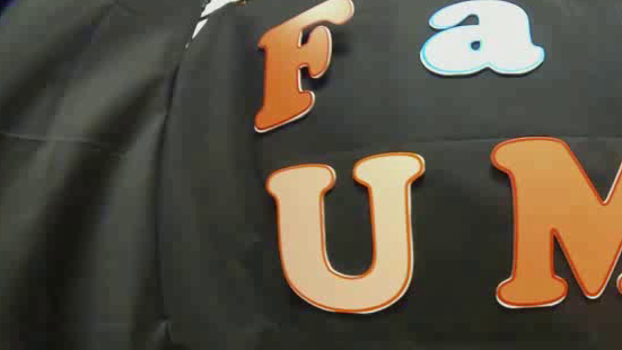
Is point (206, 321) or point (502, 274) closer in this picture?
point (502, 274)

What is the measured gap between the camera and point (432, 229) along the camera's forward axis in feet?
1.791

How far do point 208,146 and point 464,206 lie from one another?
22.65 inches

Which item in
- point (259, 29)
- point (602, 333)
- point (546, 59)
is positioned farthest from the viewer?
point (259, 29)

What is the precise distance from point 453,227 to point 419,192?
0.088 m

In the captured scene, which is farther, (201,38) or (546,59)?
(201,38)

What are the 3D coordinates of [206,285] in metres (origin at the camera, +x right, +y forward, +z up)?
(-0.234, 0.706, -0.237)

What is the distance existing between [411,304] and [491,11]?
26.21 inches

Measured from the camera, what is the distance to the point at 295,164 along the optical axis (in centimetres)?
72.6

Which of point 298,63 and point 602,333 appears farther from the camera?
point 298,63

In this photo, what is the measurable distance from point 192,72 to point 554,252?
3.074 ft

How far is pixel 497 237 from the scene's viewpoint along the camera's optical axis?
0.487 m

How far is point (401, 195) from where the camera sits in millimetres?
588

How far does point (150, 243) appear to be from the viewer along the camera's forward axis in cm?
71.6

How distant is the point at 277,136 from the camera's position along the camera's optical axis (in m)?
0.772

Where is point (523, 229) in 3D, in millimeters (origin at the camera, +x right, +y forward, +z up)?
(313, 462, -88)

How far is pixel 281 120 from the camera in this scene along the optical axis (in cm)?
77.3

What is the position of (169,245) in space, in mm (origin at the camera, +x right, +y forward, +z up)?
(-316, 731, -148)

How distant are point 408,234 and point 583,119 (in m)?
0.368

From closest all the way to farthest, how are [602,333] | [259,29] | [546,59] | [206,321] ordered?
1. [602,333]
2. [546,59]
3. [206,321]
4. [259,29]

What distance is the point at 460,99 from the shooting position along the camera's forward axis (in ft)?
1.915

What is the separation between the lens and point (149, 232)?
72.2cm

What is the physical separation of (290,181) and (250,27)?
529mm
